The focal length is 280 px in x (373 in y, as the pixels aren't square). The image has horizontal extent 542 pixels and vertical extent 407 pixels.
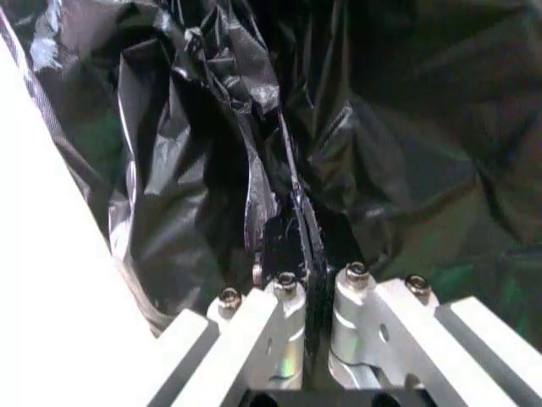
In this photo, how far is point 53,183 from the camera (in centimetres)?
27.0

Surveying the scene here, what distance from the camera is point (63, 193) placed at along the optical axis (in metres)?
0.271

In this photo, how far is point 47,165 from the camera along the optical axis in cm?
26.5

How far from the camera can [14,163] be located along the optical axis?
0.275 m
